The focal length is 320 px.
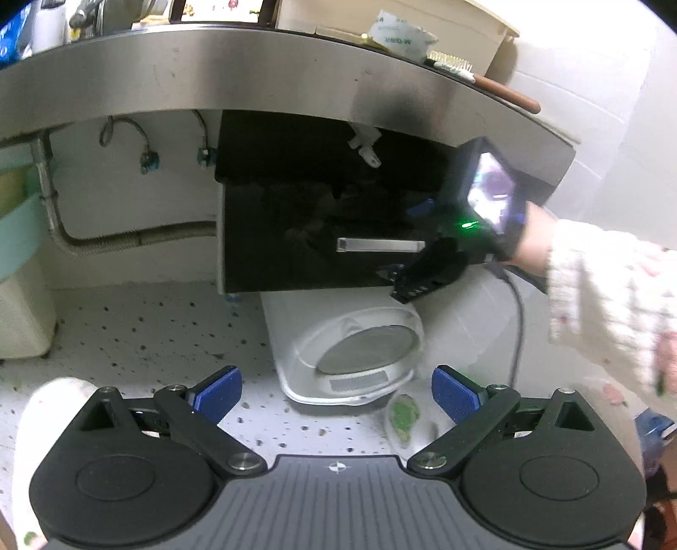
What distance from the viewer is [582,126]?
0.30m

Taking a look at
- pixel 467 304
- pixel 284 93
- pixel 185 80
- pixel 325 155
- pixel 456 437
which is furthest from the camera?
pixel 467 304

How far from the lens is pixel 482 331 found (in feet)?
1.78

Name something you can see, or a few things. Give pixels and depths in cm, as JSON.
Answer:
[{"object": "round lid", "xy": [354, 350], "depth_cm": 65.9}, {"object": "steel counter", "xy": [254, 72], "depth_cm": 18.7}, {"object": "silver bar handle", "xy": [381, 245], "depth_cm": 50.8}, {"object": "tape roll", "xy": [400, 36], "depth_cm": 25.8}, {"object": "brush", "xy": [481, 79], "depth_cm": 29.8}, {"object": "pipe", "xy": [127, 241], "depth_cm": 57.7}]

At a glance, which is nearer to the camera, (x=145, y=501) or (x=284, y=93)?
(x=145, y=501)

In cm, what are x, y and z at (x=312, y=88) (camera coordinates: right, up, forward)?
(-2.1, 16.5, 21.0)

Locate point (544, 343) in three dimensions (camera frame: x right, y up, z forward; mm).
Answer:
(321, -74, 415)

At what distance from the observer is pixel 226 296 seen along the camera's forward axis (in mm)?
980

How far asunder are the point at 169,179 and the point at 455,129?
73.0cm

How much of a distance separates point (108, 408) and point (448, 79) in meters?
0.33

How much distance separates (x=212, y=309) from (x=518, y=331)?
0.86 meters

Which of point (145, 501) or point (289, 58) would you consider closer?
point (145, 501)

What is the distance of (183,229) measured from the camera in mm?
663

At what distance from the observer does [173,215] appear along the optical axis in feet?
2.58

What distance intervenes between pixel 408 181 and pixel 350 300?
26.6cm

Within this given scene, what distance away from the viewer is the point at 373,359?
2.281 feet

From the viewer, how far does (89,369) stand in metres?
0.68

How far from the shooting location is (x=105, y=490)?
0.04 m
